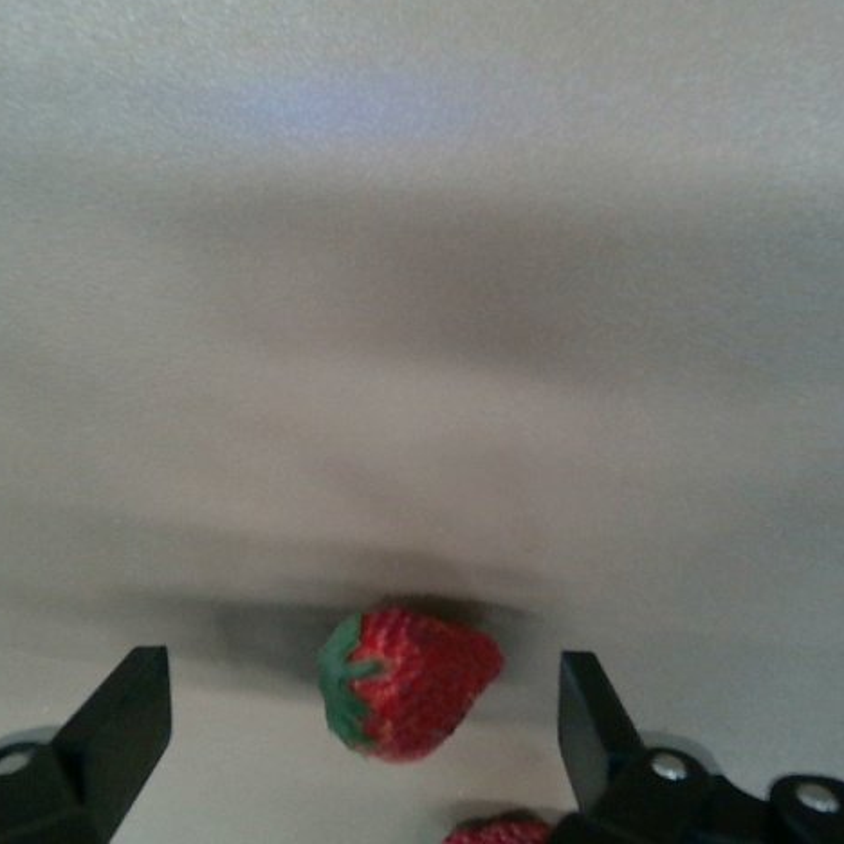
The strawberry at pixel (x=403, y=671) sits 2.4 cm from the gripper's fingertips.
